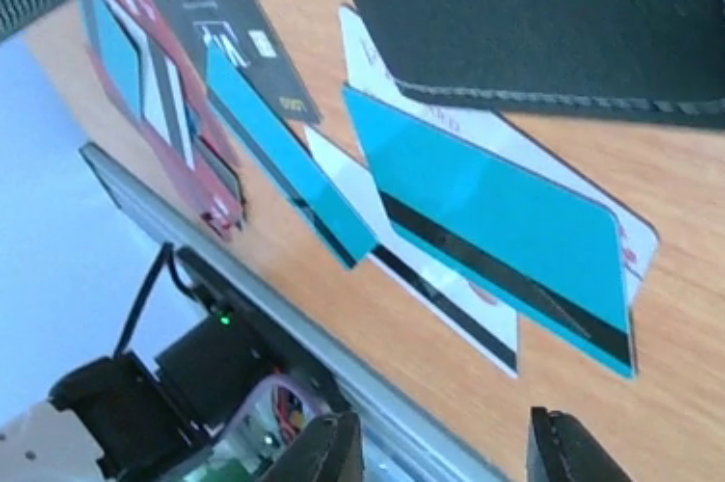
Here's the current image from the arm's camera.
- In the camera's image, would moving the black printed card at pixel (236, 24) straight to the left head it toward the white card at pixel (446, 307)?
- no
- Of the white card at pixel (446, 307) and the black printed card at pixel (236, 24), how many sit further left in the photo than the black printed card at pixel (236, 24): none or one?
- none
